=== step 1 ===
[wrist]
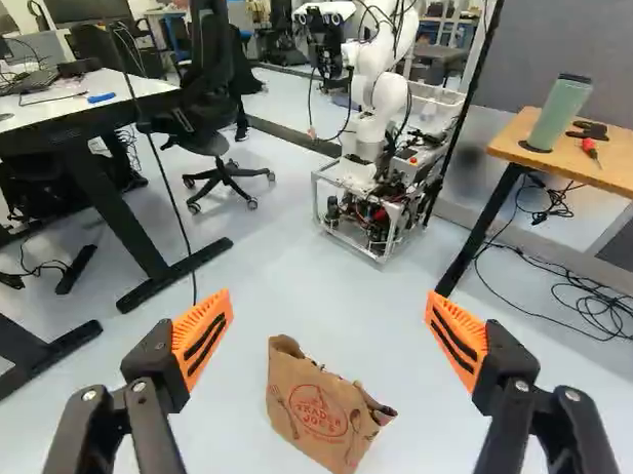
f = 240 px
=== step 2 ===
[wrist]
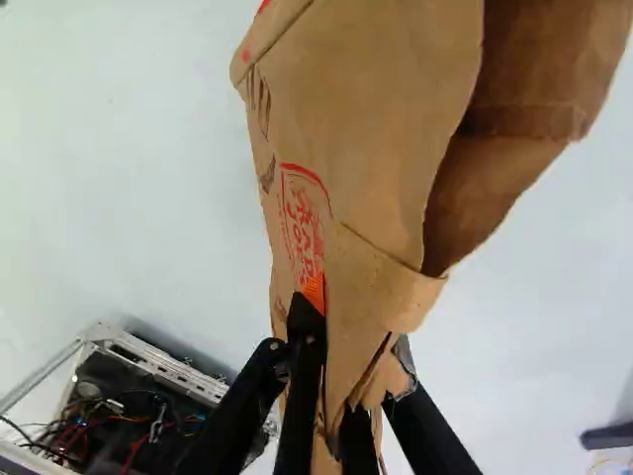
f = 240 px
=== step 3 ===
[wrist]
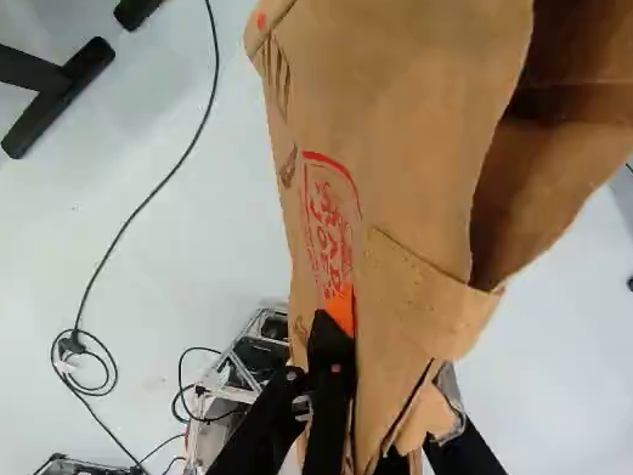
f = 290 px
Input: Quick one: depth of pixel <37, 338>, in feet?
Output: 4.6 feet.
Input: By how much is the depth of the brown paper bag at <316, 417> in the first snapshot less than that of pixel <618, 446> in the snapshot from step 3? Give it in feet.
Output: 1.6 feet.
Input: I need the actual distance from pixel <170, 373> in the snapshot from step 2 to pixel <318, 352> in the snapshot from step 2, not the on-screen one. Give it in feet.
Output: 2.0 feet.
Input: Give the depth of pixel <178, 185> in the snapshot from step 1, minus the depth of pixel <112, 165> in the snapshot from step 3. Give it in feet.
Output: 2.4 feet.
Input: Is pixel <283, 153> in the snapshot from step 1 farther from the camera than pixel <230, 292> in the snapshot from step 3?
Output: Yes.
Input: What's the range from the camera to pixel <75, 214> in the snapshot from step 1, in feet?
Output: 5.7 feet.
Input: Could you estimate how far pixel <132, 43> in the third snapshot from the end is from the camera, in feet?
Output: 10.3 feet.
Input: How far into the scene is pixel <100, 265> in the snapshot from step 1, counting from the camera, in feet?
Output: 4.5 feet.
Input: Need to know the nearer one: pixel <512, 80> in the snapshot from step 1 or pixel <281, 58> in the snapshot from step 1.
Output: Pixel <512, 80> in the snapshot from step 1.
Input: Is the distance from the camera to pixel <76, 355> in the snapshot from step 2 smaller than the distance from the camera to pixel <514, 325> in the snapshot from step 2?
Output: Yes.
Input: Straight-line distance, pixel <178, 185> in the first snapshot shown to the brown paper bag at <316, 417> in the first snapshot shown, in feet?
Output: 6.2 feet.
